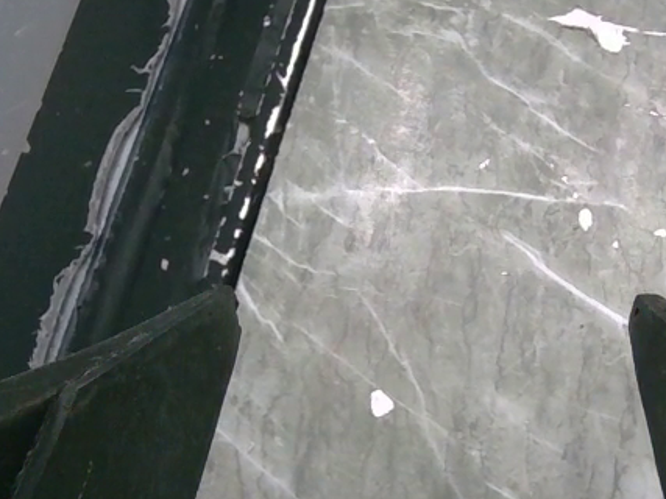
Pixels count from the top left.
Q1. Tell me the distance from the viewpoint to the point at [83, 16].
A1. about 0.345 m

Q2. Tell me the distance from the viewpoint to the point at [439, 239].
A2. about 0.269 m

Q3. Tell me the distance from the viewpoint to the point at [315, 259].
A3. about 0.284 m

